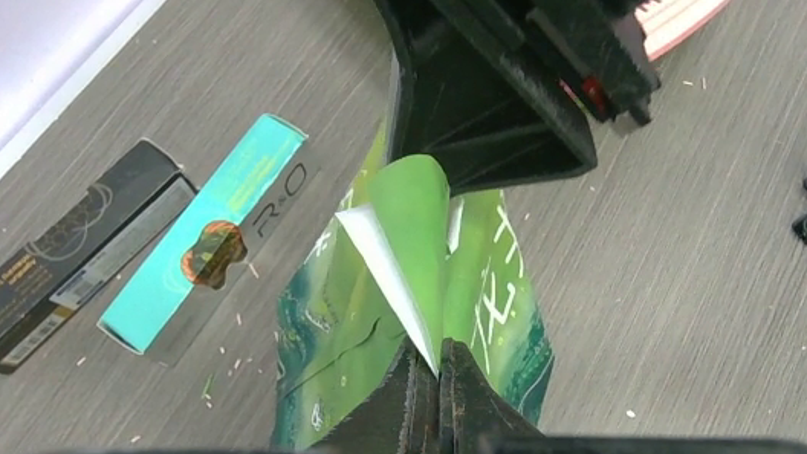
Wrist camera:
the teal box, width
It's about 57 millimeters across.
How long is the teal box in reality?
I'd say 186 millimeters.
